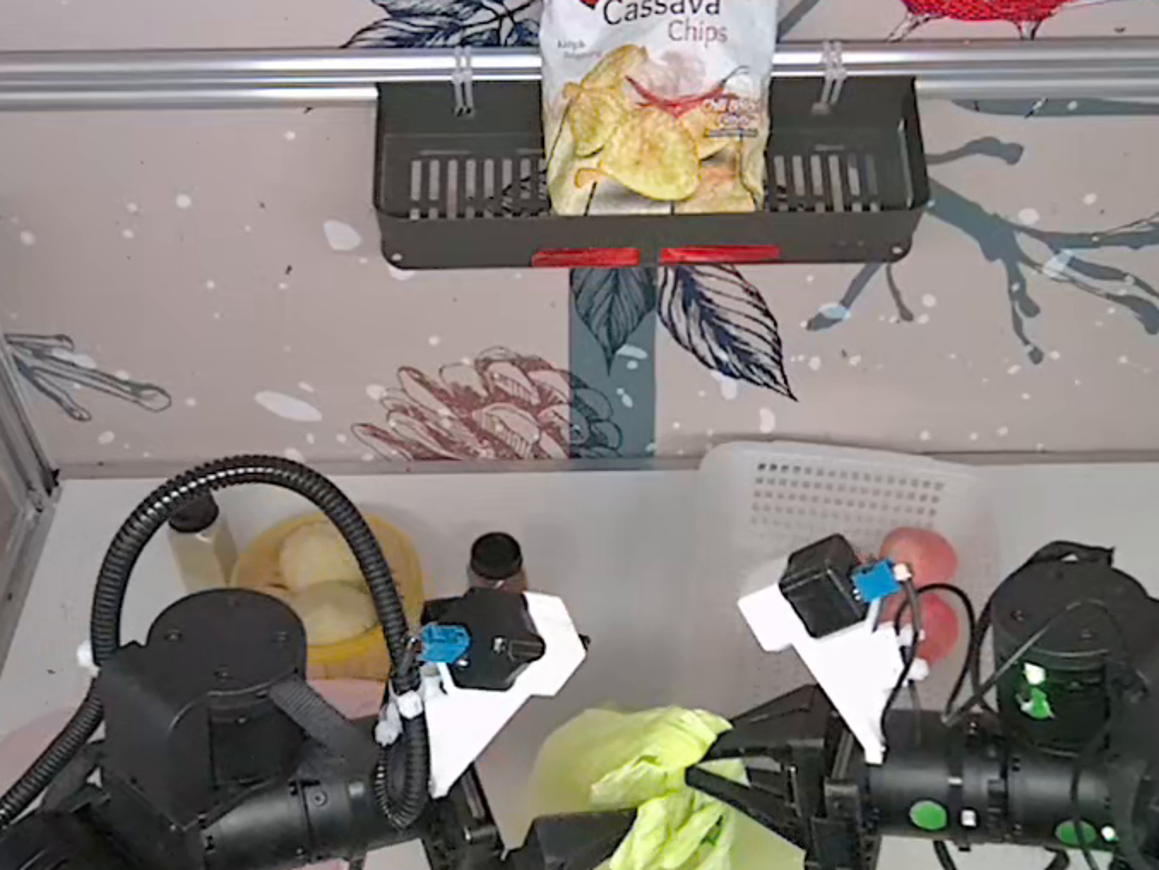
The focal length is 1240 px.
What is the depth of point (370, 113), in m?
0.908
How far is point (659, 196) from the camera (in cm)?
88.4
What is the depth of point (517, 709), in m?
0.490
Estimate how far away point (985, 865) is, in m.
0.955
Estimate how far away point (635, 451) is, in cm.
127.4
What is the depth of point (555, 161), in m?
0.907
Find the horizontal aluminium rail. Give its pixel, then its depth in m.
(1111, 60), 0.964 m
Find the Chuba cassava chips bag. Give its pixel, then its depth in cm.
(658, 84), 87.1 cm
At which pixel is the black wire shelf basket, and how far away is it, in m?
(463, 173), 0.958 m
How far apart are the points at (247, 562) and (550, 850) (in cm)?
64.6
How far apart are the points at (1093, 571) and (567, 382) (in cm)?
78.6
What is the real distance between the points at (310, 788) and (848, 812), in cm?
22.0
